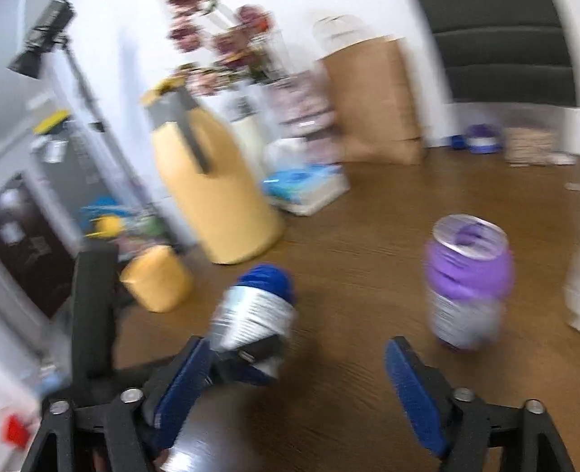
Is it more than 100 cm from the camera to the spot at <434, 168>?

No

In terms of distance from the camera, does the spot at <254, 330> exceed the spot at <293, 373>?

No

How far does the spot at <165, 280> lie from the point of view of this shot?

Approximately 41.9 cm

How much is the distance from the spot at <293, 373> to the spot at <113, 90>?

Approximately 170.8 cm

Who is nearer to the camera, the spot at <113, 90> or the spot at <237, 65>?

The spot at <237, 65>

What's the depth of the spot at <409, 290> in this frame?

Approximately 26.7 cm

